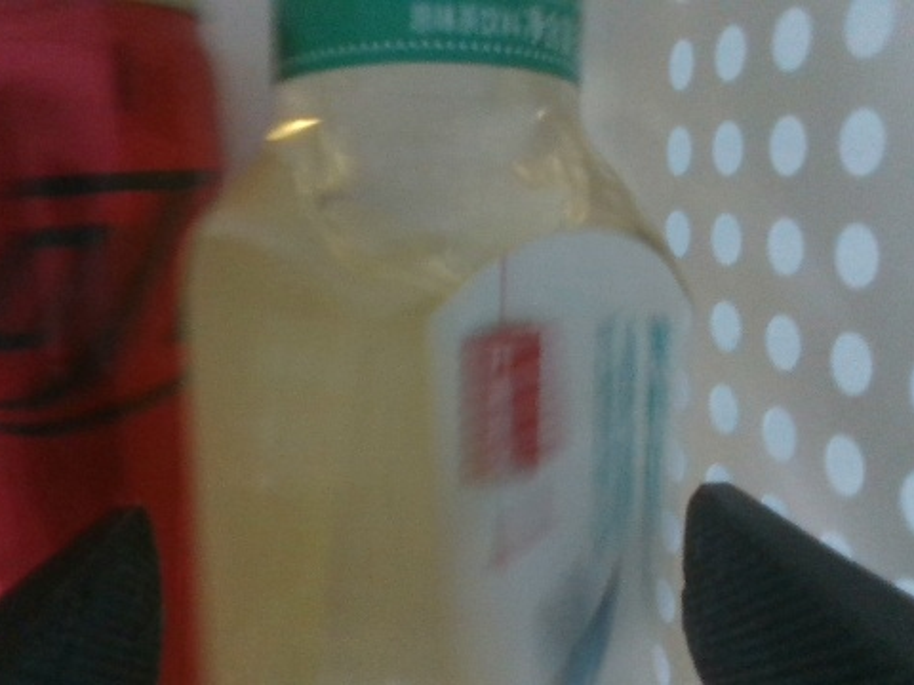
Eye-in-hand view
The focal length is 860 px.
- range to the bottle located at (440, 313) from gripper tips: 3.2 in
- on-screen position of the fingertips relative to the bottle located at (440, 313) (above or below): below
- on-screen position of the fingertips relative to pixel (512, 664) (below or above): above
